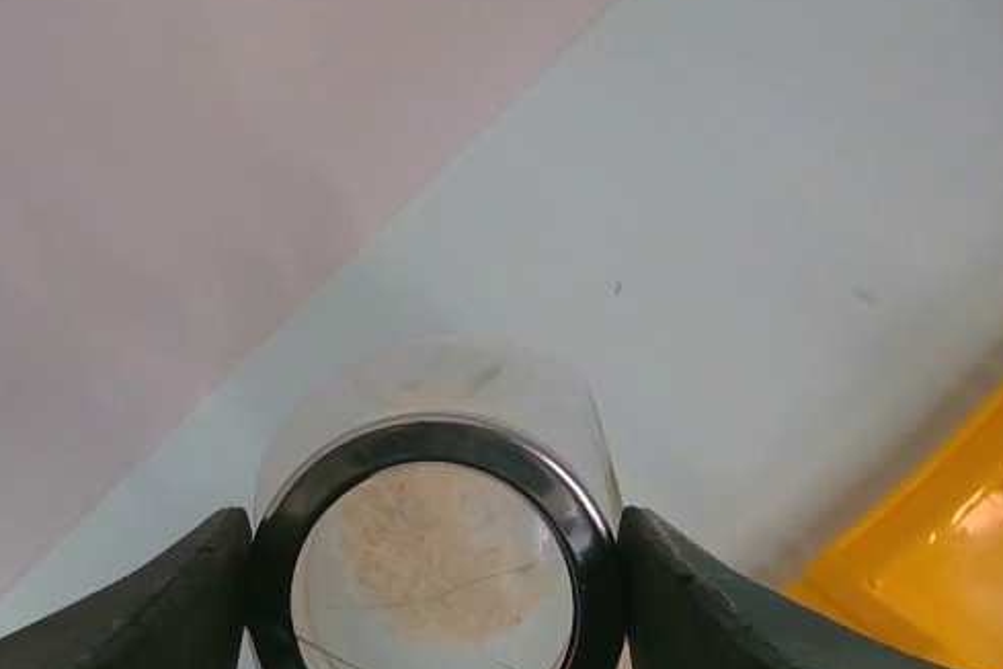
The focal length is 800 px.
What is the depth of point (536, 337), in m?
0.37
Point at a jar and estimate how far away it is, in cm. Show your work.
Position in the image: (433, 592)
Edge pixels: (251, 565), (616, 565)
Apparent size = 616 − 251 = 365 px
True size ≈ 6.0 cm
Distance from the camera = focal length × true size / apparent size = 800 × 6.0 / 365 = 13.2 cm
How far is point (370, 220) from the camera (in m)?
0.39
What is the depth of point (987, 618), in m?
0.31
